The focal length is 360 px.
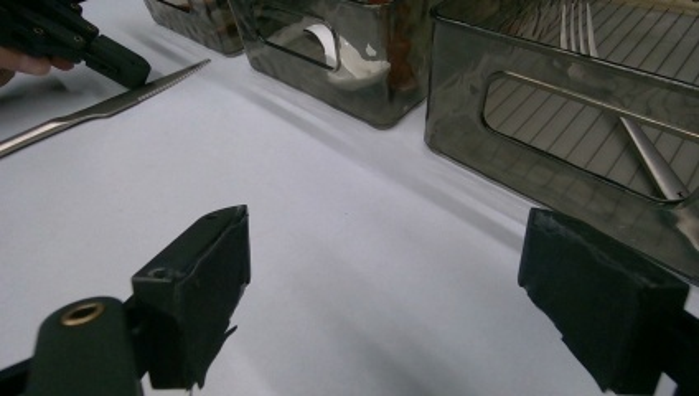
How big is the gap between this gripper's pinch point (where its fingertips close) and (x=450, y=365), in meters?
0.07

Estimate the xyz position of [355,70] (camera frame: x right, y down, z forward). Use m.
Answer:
(0.003, -0.074, 0.207)

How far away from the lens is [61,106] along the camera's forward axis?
0.30 m

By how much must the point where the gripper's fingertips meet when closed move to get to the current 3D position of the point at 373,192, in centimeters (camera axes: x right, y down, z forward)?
(0.4, -1.0, 8.3)

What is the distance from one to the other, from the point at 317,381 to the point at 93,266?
0.14m

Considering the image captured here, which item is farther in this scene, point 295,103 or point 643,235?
point 295,103

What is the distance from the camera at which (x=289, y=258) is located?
0.572 ft

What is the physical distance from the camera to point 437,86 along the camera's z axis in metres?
0.18

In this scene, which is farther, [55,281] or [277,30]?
[277,30]

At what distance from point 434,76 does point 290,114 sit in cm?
11.1

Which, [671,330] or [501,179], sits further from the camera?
[501,179]

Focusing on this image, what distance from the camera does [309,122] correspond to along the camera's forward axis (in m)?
0.24

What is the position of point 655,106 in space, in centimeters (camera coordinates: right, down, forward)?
(10.0, -3.0, 11.6)

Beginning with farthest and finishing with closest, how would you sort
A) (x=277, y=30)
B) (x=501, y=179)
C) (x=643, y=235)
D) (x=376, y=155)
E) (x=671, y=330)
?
1. (x=277, y=30)
2. (x=376, y=155)
3. (x=501, y=179)
4. (x=643, y=235)
5. (x=671, y=330)

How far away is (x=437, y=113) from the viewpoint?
187mm

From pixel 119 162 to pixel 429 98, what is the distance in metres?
0.20

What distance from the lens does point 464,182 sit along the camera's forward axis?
192 mm

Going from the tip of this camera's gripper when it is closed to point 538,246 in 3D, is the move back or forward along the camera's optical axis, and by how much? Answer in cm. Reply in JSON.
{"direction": "back", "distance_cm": 2.5}

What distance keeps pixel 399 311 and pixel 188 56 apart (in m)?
0.30

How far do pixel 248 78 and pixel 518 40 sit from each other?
0.702ft

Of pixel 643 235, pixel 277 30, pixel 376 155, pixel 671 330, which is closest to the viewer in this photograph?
pixel 671 330

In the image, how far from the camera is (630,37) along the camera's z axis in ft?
0.86

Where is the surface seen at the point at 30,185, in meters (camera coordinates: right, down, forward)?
(-0.211, -0.008, 0.235)

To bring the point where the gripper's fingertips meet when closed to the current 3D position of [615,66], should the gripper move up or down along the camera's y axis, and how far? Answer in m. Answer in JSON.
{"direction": "up", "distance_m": 0.050}

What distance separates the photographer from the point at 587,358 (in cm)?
7.3

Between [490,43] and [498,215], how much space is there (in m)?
0.08

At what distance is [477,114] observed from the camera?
0.555 feet
